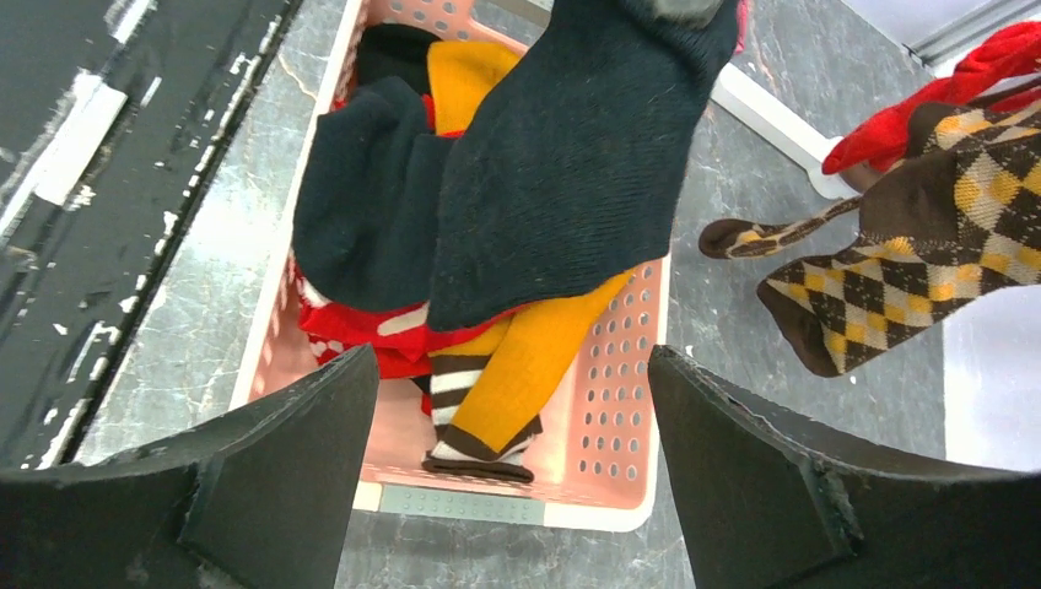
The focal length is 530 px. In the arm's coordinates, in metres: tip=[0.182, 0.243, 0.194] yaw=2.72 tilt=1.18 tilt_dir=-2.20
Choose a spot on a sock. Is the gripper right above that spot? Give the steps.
Sock: pixel (944, 248)
Spot straight below the gripper: (373, 393)
Gap right in the image: about 0.252 m
Gap up in the image: about 0.070 m
Image right, in the arm's axes = (cos(yaw), sin(yaw)) = (cos(2.72), sin(2.72)) = (-0.912, 0.409)
Image up, in the arm's axes = (-sin(yaw), cos(yaw)) = (-0.409, -0.912)
Move = gap right * image right + gap up * image up = 0.252 * (-0.912, 0.409) + 0.070 * (-0.409, -0.912) = (-0.258, 0.039) m
Target = tip + move = (0.182, 0.243) + (-0.258, 0.039) = (-0.076, 0.282) m
Distance to move = sqrt((-0.258)^2 + 0.039^2) = 0.261 m
Lined up (within 0.02 m)? 0.261 >= 0.02, so no
